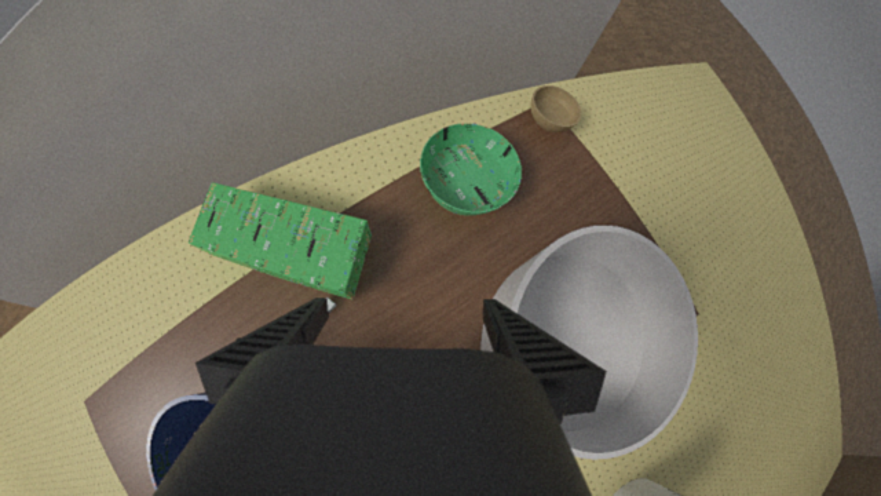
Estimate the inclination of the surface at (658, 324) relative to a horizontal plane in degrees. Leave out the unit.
90
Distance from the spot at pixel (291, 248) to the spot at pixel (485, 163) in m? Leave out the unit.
0.201
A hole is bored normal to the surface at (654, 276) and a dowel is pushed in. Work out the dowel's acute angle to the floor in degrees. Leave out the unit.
0
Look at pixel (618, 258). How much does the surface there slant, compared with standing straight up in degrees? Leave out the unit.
0
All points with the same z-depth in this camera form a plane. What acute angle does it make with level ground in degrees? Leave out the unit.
16
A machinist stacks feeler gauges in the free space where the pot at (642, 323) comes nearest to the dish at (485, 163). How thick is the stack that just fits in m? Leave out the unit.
0.052
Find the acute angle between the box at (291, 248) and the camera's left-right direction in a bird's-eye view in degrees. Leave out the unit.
13
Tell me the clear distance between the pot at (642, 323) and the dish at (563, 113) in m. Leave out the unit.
0.131
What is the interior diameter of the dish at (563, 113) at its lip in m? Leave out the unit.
0.055
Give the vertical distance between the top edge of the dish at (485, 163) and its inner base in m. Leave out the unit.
0.026
